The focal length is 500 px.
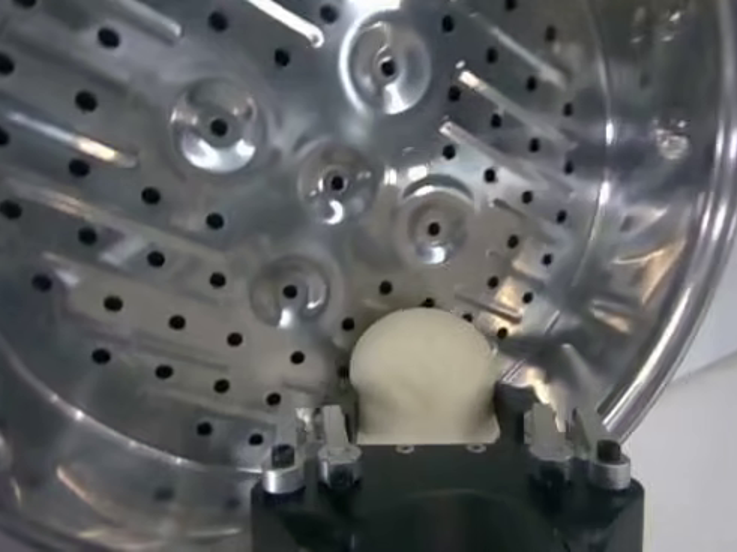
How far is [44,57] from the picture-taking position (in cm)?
17.2

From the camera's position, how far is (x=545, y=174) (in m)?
0.231

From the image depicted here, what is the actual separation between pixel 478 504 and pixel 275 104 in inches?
6.27

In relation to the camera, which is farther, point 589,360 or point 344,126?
point 589,360

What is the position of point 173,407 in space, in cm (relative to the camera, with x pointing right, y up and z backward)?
(-8.2, -5.6, -21.4)

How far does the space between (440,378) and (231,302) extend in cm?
9.6

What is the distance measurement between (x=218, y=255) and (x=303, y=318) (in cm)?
4.5

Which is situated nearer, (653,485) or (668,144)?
(668,144)

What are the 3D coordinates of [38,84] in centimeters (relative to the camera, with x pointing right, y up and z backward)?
(-11.0, 6.4, -17.4)

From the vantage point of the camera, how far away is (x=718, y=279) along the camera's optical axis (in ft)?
0.648

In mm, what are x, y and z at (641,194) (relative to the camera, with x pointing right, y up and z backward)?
(126, 38, -219)

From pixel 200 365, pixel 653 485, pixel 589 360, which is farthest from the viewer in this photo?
pixel 653 485

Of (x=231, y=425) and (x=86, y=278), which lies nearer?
(x=86, y=278)

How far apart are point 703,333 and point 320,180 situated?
0.513 m

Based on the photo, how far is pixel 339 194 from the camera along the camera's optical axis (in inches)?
8.37

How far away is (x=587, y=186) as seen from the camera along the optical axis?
23.5 centimetres

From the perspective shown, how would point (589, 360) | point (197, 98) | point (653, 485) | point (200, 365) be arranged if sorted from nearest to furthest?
point (197, 98), point (200, 365), point (589, 360), point (653, 485)

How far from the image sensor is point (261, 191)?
0.667ft

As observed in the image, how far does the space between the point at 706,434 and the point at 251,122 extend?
1.692 ft

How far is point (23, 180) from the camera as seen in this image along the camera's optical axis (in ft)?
0.593

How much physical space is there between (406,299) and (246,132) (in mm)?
98

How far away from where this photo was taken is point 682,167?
0.200 meters

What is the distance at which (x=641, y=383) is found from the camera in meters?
0.237
